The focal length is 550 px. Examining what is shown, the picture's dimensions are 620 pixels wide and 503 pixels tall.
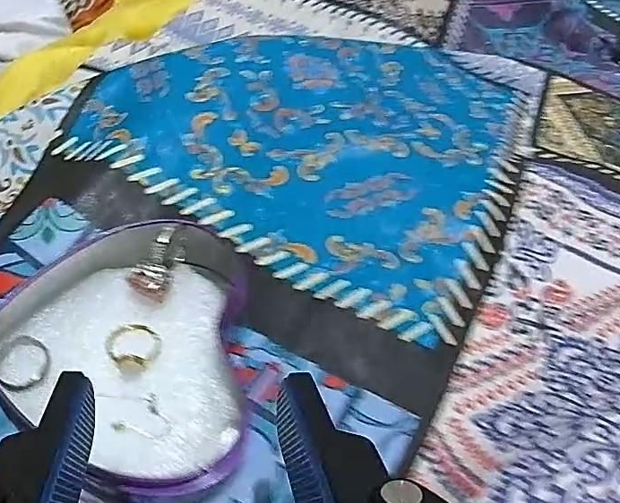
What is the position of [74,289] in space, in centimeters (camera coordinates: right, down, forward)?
(-9.0, 1.5, 19.9)

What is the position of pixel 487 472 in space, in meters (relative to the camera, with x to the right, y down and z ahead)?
(0.064, 0.074, 0.173)

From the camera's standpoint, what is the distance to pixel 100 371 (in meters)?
0.18

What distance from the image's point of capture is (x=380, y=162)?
0.28 metres

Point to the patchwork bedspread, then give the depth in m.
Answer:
(600, 379), 0.198 m

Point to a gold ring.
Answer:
(134, 347)

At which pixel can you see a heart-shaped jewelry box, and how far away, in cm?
(188, 481), 14.9 cm

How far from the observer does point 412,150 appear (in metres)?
0.29

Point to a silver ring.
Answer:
(22, 362)

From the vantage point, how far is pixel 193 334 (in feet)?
0.63

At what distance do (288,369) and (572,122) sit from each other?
296mm

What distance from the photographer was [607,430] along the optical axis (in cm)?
16.9

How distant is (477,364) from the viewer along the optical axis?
0.739ft

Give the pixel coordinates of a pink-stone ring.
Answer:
[157,273]

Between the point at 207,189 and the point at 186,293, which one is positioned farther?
the point at 207,189

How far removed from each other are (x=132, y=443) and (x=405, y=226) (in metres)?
0.16

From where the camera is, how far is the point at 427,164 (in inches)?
11.10

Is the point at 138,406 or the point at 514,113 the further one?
the point at 514,113

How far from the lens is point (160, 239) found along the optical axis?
0.20 metres

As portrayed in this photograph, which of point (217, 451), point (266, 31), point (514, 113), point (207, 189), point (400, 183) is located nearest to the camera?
point (217, 451)

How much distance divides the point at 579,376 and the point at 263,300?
0.14 metres

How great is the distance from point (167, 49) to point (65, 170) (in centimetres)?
23.7

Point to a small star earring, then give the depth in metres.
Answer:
[151,400], 0.173 metres
